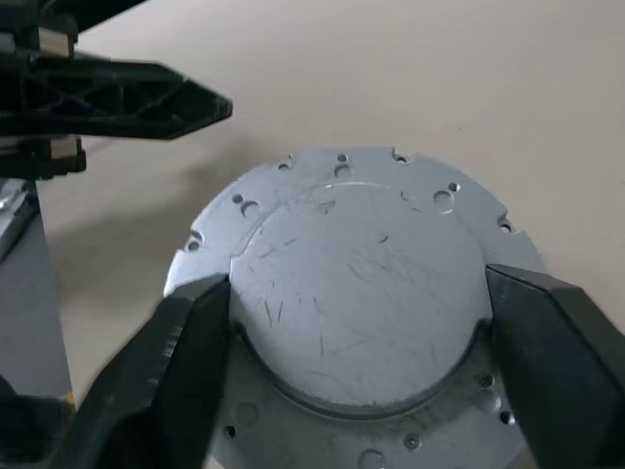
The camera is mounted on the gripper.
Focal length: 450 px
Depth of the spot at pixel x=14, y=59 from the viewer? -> 143 mm
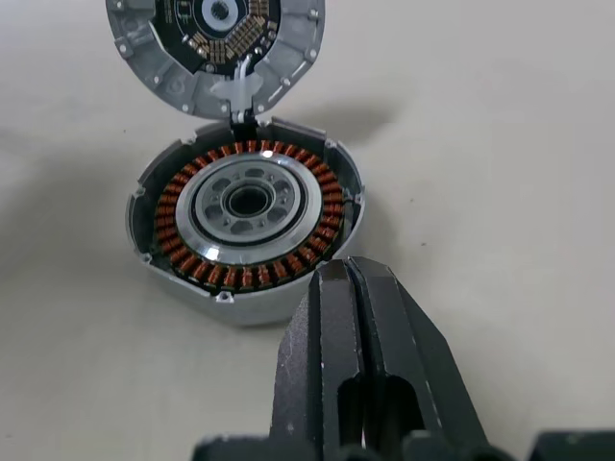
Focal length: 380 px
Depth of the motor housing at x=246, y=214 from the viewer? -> 154 mm
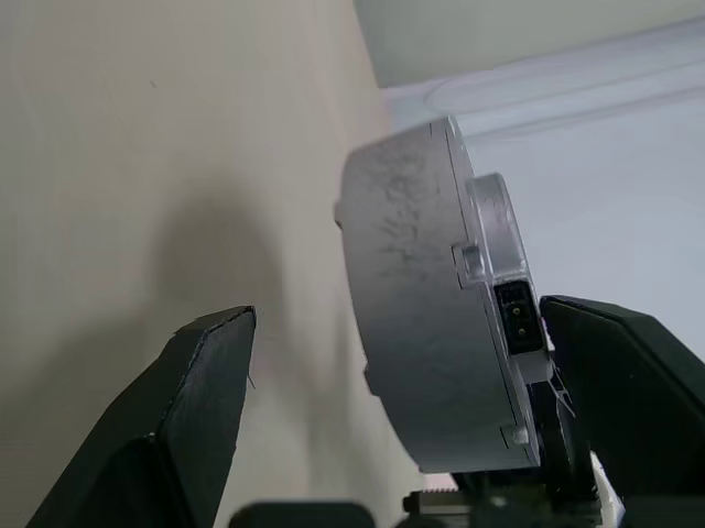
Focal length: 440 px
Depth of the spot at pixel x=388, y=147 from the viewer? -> 108 mm
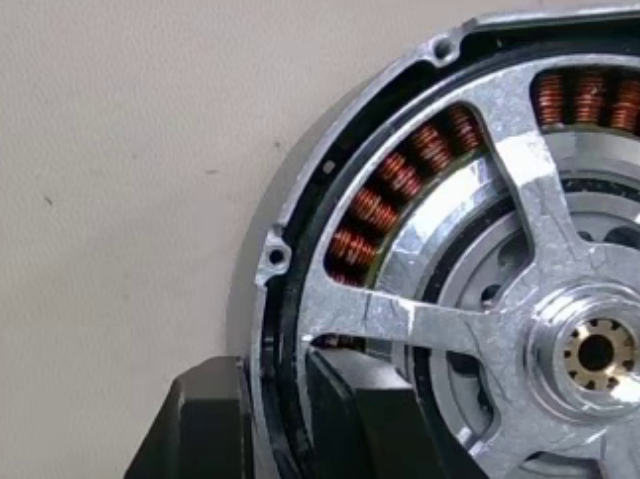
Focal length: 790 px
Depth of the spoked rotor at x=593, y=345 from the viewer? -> 118 mm
